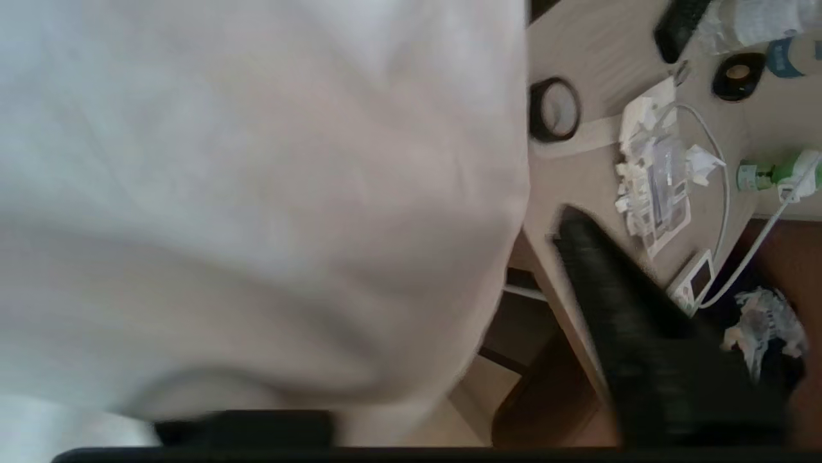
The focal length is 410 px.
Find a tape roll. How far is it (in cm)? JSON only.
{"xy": [555, 109], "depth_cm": 35.4}
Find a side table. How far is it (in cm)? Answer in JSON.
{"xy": [578, 168], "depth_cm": 39.6}
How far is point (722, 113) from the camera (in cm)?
56.3
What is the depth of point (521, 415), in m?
0.61
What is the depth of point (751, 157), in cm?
63.4
